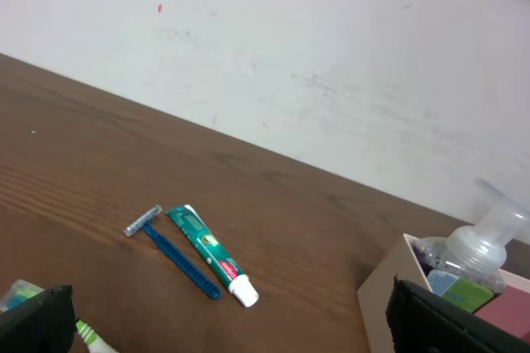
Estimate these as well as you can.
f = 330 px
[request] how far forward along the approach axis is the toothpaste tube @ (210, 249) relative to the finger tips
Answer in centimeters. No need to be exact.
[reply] roughly 20 centimeters
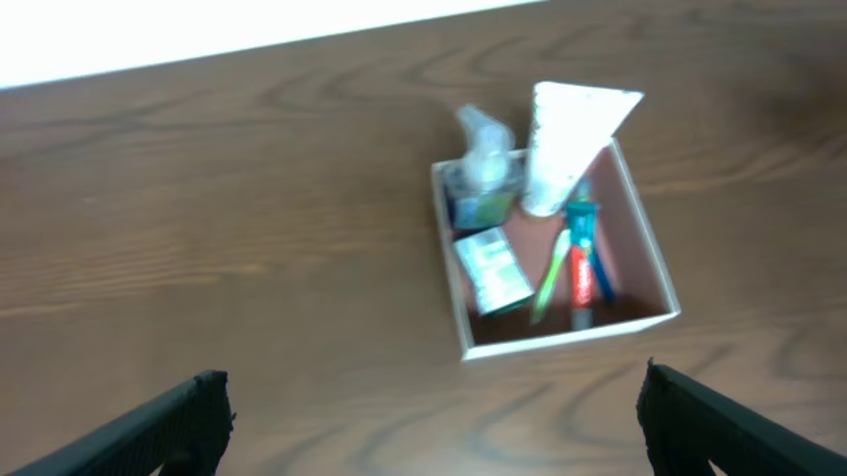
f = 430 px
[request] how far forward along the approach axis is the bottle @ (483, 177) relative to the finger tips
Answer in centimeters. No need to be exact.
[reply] roughly 31 centimeters
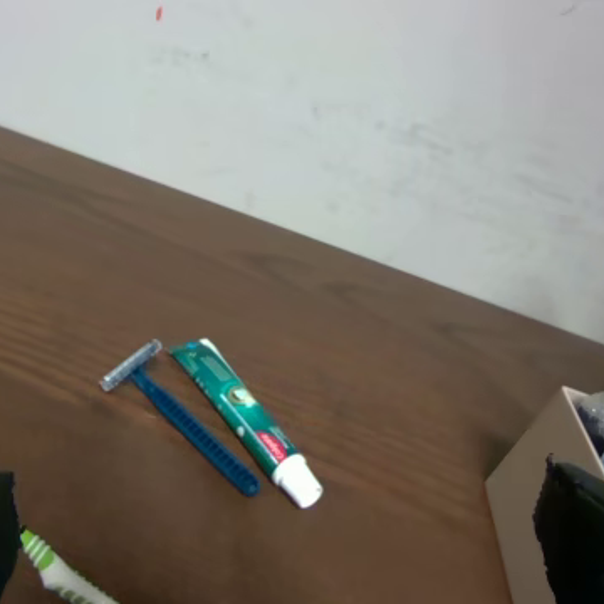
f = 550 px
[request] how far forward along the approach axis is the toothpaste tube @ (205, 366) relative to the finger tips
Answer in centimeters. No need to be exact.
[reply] roughly 23 centimeters
